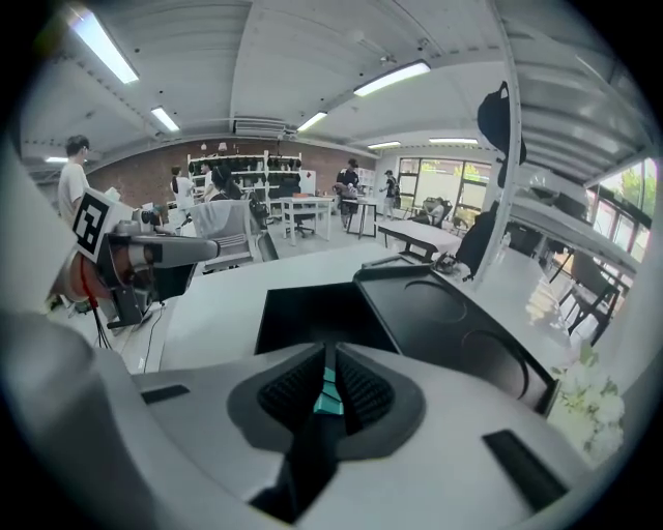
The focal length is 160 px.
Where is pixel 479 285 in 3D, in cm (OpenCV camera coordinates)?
(45.8, 6.2, 38.6)

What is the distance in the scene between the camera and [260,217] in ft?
4.581

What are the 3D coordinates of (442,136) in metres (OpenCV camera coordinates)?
(2.707, -3.244, 2.733)

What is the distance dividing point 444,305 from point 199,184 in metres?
4.992

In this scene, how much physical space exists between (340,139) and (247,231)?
5.045m

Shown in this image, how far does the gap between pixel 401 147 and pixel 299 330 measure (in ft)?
22.037

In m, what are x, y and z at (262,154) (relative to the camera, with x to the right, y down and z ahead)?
(-1.968, -3.051, 3.520)

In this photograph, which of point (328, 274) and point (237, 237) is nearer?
point (328, 274)

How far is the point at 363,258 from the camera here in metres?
0.458

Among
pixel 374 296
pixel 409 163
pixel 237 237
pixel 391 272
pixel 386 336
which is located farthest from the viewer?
pixel 409 163

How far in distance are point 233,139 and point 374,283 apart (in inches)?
208.40

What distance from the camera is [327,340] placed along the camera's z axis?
215mm

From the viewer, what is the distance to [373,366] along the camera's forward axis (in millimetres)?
67

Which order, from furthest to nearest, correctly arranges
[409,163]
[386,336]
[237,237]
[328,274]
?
[409,163] > [237,237] > [328,274] > [386,336]

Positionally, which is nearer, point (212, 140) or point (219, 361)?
point (219, 361)

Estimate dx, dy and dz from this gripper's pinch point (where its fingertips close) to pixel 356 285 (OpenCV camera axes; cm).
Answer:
(3.7, -2.7, 9.9)

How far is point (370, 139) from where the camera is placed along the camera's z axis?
4.010 meters

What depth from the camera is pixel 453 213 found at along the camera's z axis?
4.333 meters

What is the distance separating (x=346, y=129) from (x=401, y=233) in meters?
4.482

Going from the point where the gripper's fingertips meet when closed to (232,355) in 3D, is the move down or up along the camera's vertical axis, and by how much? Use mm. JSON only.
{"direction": "down", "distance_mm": 67}

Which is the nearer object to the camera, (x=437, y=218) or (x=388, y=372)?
(x=388, y=372)

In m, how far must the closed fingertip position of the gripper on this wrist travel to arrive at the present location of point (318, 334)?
0.127

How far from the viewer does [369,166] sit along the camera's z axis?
5.084 m

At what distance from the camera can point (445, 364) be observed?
0.341 ft

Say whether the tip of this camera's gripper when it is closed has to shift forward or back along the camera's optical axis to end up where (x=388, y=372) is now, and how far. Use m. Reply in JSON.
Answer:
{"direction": "back", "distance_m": 0.044}

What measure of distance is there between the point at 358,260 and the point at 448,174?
5.842 meters

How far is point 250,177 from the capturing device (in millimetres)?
3624
